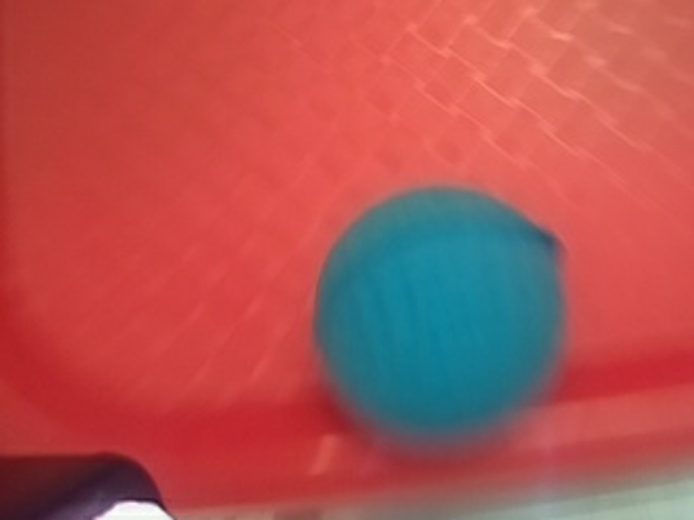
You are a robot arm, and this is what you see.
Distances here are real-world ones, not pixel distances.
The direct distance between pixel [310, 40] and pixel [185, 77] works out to 0.029 meters.
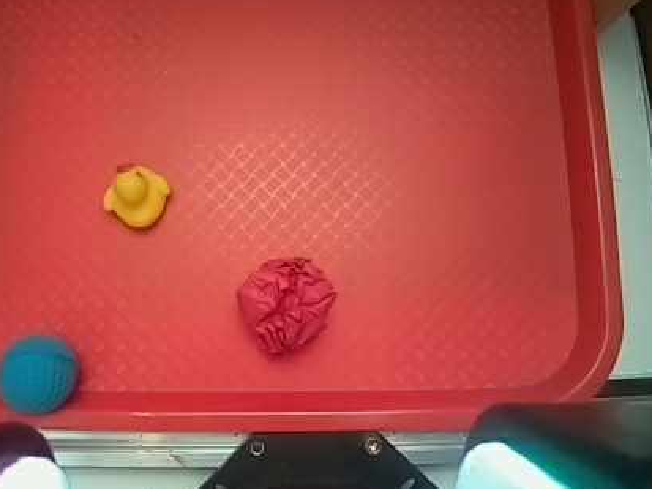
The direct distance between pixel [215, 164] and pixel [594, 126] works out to 0.227 meters.
